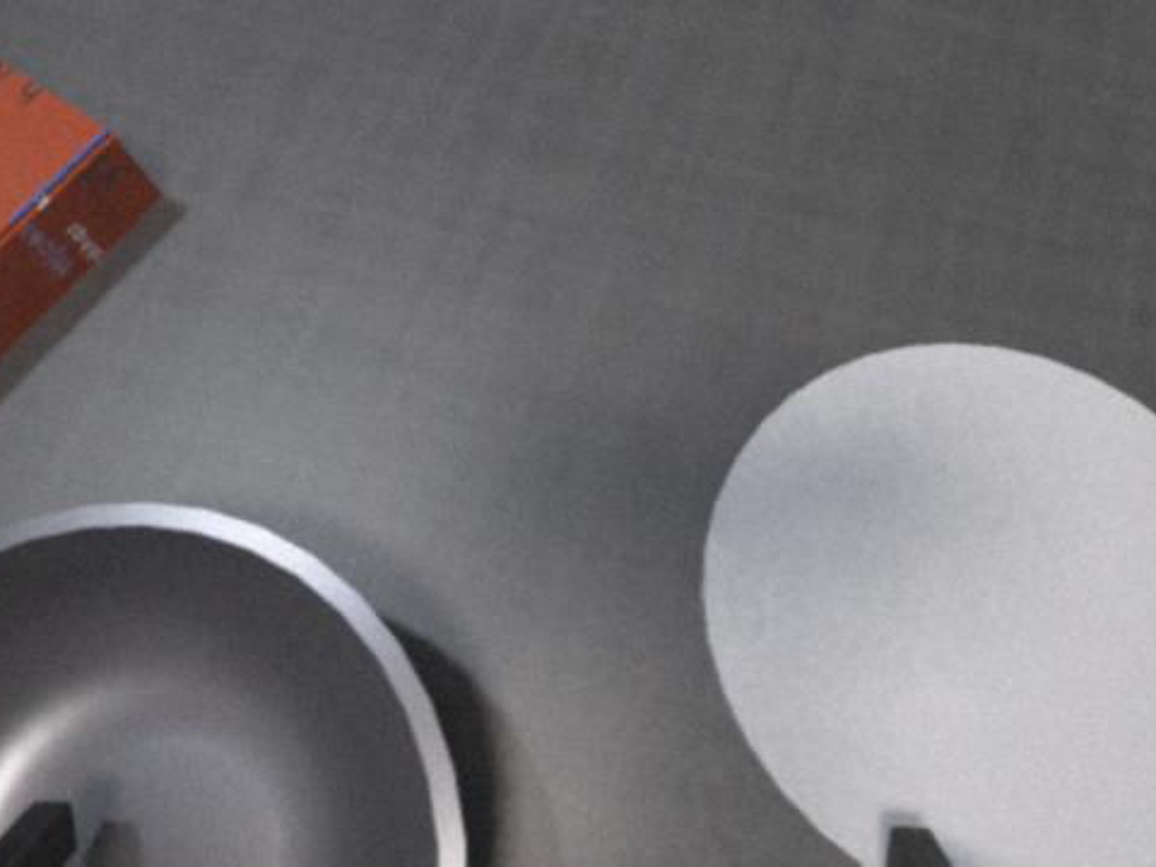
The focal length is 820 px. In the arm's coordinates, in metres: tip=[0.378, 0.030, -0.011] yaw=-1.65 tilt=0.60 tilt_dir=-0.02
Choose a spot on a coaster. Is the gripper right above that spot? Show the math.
Coaster: at (1000, 620)
Going straight down, the gripper lands at: (487, 829)
Offset right in the picture ≈ 0.077 m
Offset up in the picture ≈ 0.030 m
Picture right, in the arm's axes = (cos(yaw), sin(yaw)) = (cos(-1.65), sin(-1.65)) = (-0.079, -0.997)
Picture up, in the arm's axes = (-sin(yaw), cos(yaw)) = (0.997, -0.079)
Move = offset right × picture right + offset up × picture up = 0.077 × (-0.079, -0.997) + 0.030 × (0.997, -0.079) = (0.024, -0.079) m
Goal = tip + move = (0.378, 0.030) + (0.024, -0.079) = (0.402, -0.049) m
Distance to move = √(0.024² + (-0.079)²) = 0.083 m
Lined up (within 0.02 m)? 0.083 ≥ 0.02, so no
